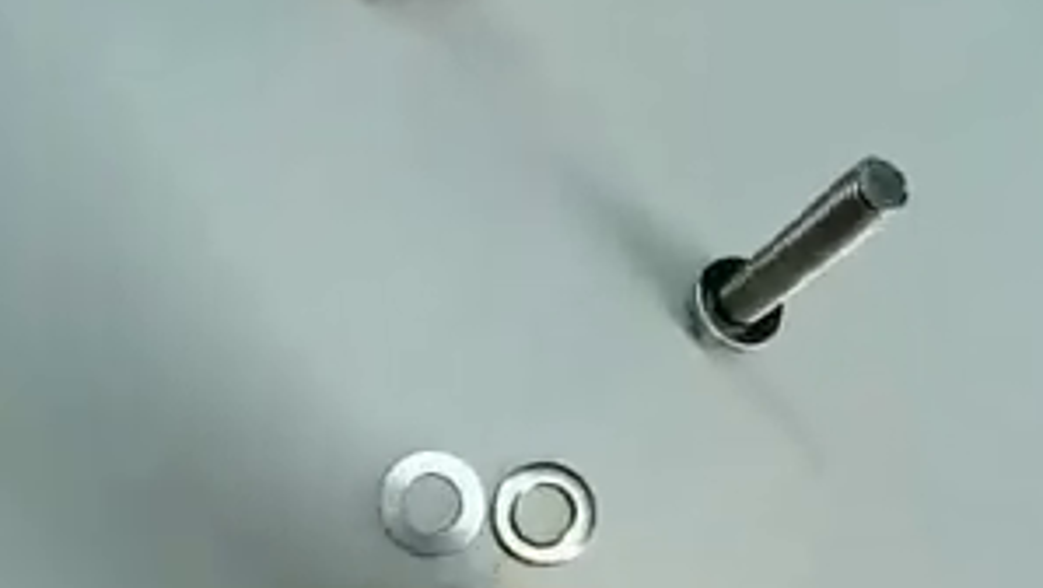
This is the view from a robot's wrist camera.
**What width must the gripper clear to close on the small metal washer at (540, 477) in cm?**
Best guess: 1.9 cm.

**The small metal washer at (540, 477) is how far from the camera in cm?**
Looks like 13.2 cm.

